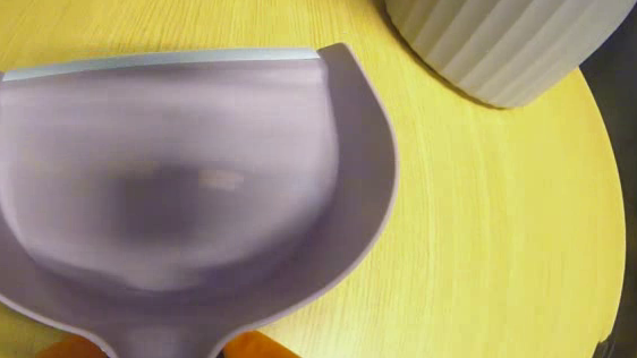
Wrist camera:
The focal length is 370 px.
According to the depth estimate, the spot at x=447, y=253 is 19.2 centimetres from the camera.
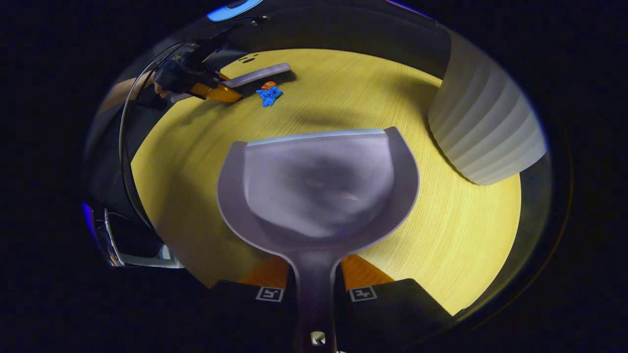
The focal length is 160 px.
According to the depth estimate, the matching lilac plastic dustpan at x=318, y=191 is 15.8 centimetres from the camera.
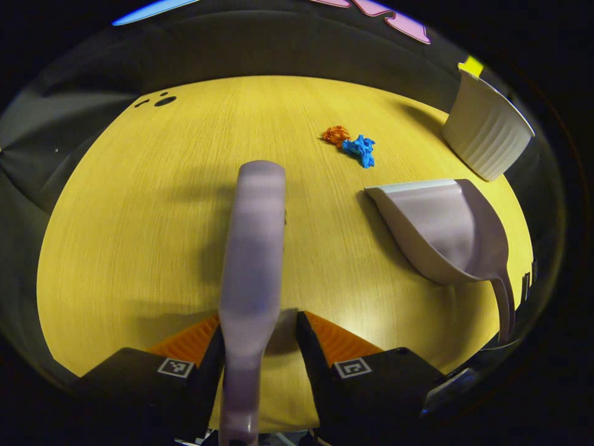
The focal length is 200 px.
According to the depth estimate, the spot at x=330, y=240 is 17.7 centimetres from the camera.
